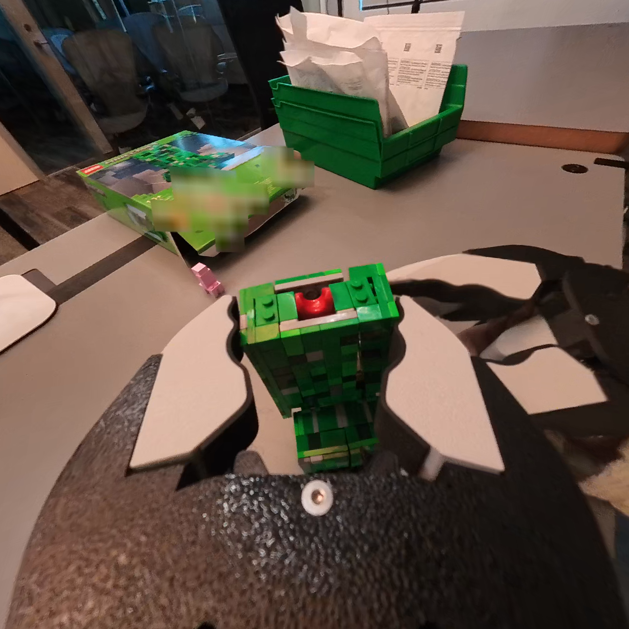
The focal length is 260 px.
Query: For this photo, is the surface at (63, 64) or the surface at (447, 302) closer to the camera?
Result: surface at (447, 302)
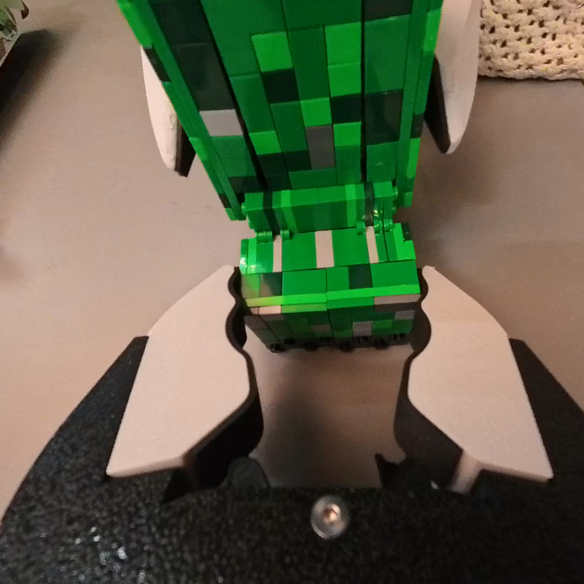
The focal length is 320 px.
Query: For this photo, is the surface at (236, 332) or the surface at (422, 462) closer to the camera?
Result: surface at (422, 462)
